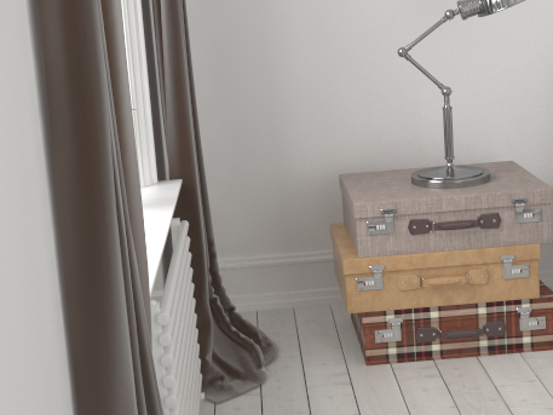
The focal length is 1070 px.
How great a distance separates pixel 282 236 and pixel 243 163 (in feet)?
1.07

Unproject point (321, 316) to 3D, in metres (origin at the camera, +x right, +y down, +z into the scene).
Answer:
(0.17, 0.41, 4.11)

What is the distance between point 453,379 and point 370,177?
81 centimetres

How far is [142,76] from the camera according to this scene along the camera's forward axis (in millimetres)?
3292

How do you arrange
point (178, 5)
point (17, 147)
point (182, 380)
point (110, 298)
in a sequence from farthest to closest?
1. point (178, 5)
2. point (182, 380)
3. point (110, 298)
4. point (17, 147)

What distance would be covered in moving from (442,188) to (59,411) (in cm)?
215

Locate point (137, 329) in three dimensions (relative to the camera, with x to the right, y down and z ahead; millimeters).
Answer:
(-250, 219, 1950)

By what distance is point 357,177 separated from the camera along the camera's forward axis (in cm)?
386

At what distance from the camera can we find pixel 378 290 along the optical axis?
3.52 metres

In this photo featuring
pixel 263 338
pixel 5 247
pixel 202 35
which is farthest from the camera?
pixel 202 35

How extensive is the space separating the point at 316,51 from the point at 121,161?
2224 millimetres

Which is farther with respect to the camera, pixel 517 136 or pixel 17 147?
pixel 517 136

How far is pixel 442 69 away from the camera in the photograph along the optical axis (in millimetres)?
4081

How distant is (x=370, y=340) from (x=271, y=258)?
77 cm

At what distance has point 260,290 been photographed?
424 centimetres

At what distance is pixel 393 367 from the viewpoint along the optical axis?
355cm

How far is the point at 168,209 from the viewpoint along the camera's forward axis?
2967mm

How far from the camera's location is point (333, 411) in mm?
3238

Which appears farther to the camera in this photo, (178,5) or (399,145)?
(399,145)

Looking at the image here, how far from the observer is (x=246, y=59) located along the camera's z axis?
405 centimetres

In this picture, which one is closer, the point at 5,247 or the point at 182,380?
the point at 5,247

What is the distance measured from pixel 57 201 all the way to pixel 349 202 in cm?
197

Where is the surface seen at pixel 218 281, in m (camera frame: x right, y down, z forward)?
(-0.20, 0.25, 3.69)
